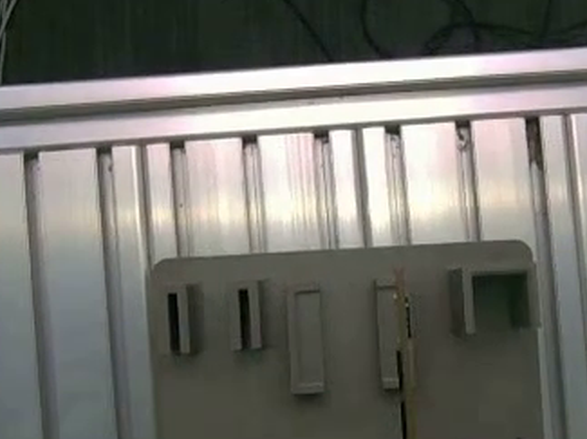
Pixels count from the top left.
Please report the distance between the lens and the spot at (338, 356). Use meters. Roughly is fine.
0.38 m
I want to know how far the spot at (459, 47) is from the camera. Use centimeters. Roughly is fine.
125 cm
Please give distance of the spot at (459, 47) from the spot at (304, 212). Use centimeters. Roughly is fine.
95 cm
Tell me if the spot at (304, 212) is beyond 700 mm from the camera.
Nope
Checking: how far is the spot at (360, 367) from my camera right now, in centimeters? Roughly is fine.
38 cm
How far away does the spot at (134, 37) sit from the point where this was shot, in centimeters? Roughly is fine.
129 cm
